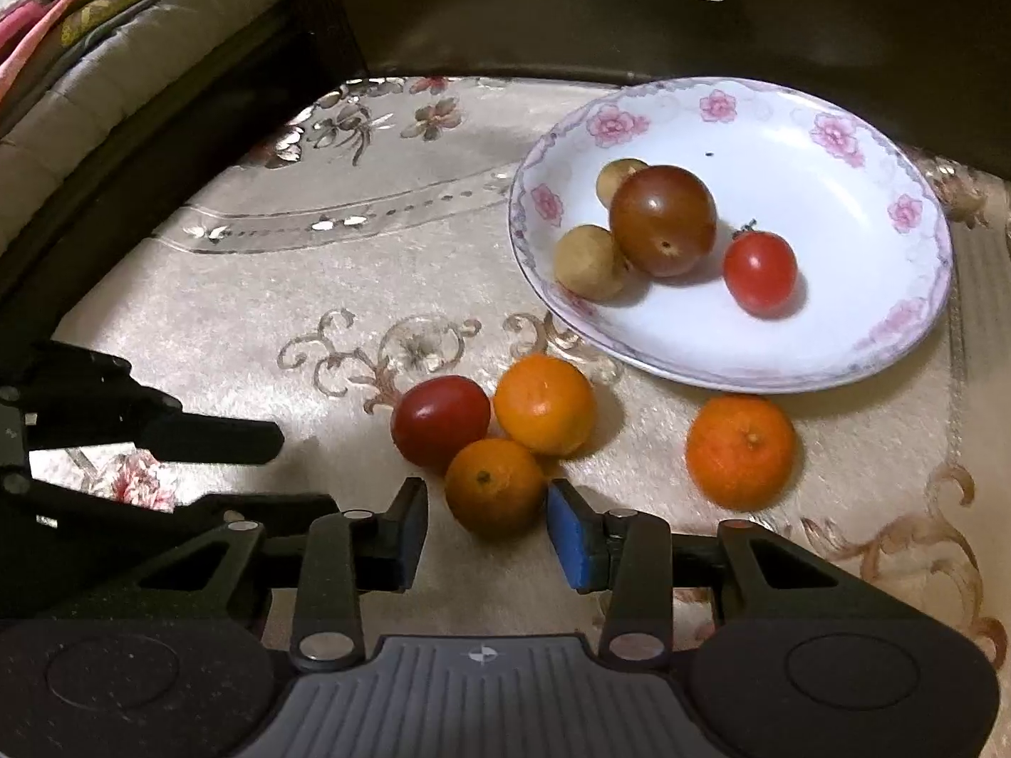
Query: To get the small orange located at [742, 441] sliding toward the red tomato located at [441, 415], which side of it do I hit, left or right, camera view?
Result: right
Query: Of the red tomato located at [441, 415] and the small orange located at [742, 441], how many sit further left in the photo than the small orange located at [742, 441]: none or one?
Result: one
